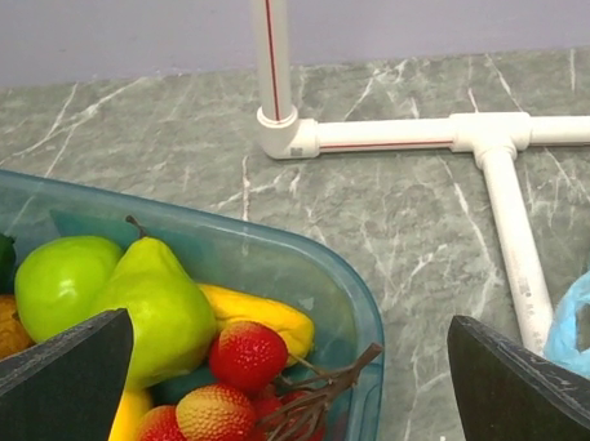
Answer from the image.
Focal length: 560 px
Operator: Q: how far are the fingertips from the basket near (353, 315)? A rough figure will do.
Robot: roughly 18cm
